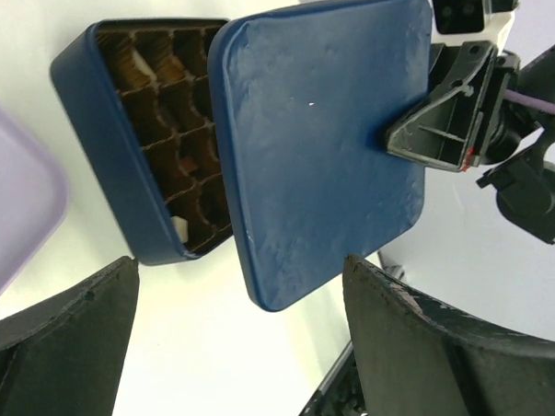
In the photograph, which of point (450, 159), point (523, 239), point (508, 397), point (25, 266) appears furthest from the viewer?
point (523, 239)

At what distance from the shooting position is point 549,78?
360 mm

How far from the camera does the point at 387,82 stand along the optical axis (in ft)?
0.914

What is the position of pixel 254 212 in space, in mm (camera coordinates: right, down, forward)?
(-14, 2, 230)

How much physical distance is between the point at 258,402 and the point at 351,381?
7.02 inches

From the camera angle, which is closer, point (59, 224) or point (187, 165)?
point (59, 224)

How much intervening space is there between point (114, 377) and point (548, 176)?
15.64 inches

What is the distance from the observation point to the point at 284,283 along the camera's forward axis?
0.257m

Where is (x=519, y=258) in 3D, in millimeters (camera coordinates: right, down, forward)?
(406, 85, 700)

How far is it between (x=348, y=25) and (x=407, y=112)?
3.40 inches

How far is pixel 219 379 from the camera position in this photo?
0.365 meters

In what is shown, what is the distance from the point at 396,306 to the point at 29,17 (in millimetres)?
324

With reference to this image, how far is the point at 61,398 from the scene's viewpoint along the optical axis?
0.264ft

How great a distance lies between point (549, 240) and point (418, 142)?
0.182 m

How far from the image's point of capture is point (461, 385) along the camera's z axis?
7.0 cm

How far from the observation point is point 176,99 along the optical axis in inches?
13.45

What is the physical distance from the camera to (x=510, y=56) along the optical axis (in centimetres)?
32.0

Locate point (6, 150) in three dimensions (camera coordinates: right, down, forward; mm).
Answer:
(-179, -38, 248)

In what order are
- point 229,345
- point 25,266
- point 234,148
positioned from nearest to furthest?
1. point 234,148
2. point 25,266
3. point 229,345

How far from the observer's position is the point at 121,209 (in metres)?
0.299

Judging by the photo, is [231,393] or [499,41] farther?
[231,393]

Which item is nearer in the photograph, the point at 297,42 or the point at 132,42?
the point at 297,42

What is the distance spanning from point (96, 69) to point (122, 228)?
0.121 metres
